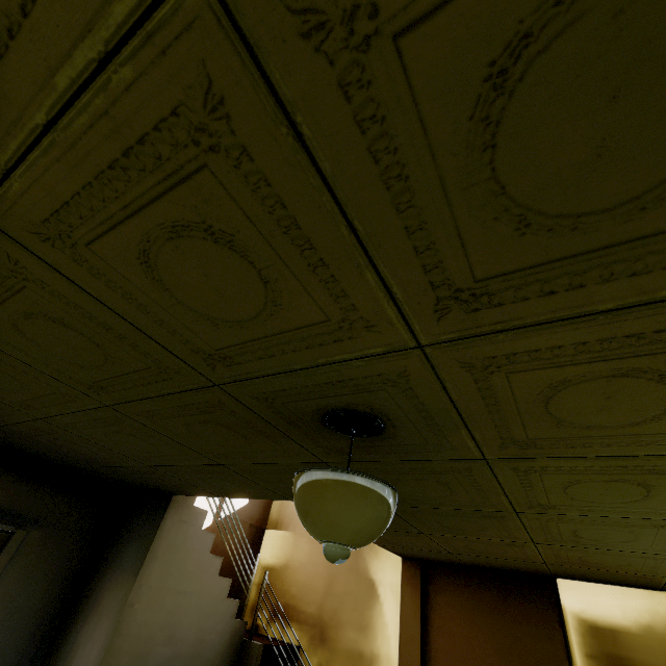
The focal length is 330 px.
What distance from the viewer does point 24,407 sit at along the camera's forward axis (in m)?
2.41

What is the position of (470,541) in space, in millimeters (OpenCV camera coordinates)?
(1391, 2105, 3359)

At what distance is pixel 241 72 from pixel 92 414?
96.7 inches

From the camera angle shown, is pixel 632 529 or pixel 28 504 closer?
pixel 632 529

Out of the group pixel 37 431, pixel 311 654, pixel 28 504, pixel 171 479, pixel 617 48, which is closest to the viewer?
pixel 617 48

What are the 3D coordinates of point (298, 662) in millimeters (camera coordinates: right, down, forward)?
(-525, 4957, 5012)

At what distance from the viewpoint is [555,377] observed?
1.12m

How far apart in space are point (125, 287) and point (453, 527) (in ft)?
10.6

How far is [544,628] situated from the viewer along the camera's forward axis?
3.97 m

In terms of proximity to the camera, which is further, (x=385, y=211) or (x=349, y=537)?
(x=349, y=537)

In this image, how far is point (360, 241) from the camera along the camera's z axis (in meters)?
0.86

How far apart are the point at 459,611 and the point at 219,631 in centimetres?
319

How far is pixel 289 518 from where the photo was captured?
655cm

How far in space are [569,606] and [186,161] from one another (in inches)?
229

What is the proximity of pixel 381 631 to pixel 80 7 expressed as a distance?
6.45 meters

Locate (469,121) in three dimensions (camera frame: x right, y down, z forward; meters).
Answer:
(0.25, -0.38, 0.60)

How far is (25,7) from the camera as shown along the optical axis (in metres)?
0.58

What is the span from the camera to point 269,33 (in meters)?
0.55

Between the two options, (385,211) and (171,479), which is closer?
(385,211)

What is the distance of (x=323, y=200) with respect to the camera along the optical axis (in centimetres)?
77

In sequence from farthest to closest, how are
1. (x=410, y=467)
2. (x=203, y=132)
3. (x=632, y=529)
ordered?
(x=632, y=529), (x=410, y=467), (x=203, y=132)

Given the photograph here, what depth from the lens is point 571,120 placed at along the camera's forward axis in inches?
22.6

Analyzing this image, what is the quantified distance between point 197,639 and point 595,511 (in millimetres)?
4714
